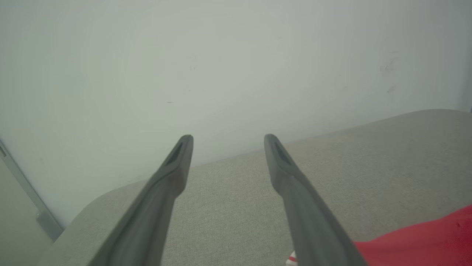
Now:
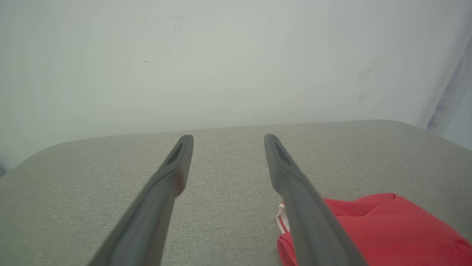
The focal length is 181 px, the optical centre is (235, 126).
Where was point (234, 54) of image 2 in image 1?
[249, 78]
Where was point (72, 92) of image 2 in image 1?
[110, 143]
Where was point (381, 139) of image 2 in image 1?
[425, 136]
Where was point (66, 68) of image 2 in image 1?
[102, 122]
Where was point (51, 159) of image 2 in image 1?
[101, 211]
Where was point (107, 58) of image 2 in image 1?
[135, 106]
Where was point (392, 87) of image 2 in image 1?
[421, 72]
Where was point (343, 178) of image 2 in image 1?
[394, 190]
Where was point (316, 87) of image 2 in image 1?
[338, 91]
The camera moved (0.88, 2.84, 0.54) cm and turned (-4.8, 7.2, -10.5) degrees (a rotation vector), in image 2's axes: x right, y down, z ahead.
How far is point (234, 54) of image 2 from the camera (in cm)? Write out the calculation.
Same point in image 1: (249, 78)
Lens distortion: small
Corrected for the turn = (249, 78) rotated by (4.8, -7.2, 10.5) degrees = (237, 63)
Parallax in y = 63 - 54 = 9 px, too small to triangulate
Estimated depth: about 60.4 cm
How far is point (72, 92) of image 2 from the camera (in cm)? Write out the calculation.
Same point in image 1: (110, 143)
Lens distortion: too large to triangulate
Estimated depth: about 56.6 cm
